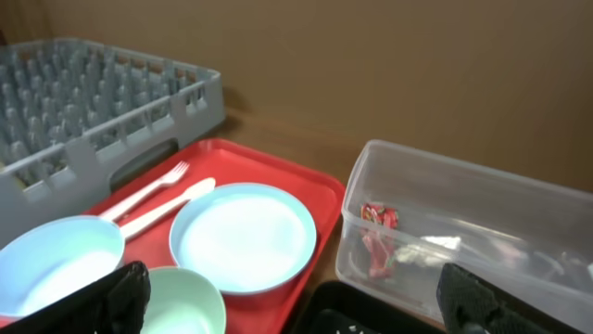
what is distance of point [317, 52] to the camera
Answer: 0.585 m
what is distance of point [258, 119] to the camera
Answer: 0.697 m
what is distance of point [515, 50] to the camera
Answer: 0.463 m
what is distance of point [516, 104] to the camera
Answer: 0.498 m
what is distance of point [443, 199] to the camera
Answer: 0.443 m
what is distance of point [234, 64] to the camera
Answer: 0.670 m
